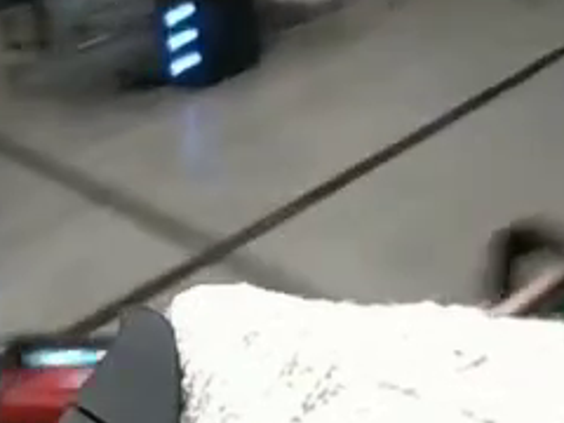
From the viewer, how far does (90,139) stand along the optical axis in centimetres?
343.1

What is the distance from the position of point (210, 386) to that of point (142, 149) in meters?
3.291

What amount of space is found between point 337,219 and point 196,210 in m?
0.500

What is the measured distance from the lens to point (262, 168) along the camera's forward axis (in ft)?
10.022

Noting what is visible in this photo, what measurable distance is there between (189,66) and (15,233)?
1482mm

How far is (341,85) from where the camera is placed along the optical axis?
3738 millimetres

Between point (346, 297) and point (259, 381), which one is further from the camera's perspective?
point (346, 297)

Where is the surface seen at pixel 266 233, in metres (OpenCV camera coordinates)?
(-0.062, 0.075, 2.616)

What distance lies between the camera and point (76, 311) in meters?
2.273

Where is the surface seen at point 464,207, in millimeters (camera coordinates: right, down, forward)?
(573, -11, 2696)

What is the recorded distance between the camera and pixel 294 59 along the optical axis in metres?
4.139

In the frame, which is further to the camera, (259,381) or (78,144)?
(78,144)

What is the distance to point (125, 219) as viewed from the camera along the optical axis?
2.755m

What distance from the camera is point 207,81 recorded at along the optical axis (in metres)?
3.895

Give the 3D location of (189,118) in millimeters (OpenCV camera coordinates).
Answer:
(-440, -435, 3564)

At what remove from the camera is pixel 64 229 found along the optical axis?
8.957ft

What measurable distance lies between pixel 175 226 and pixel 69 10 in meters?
1.385

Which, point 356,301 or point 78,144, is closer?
point 356,301

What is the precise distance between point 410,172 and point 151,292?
110.8 centimetres

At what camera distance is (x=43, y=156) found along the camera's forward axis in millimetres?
3308

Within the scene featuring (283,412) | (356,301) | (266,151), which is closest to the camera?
(283,412)

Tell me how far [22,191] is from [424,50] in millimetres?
2141

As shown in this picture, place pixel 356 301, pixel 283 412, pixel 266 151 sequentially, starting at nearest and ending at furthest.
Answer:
pixel 283 412, pixel 356 301, pixel 266 151
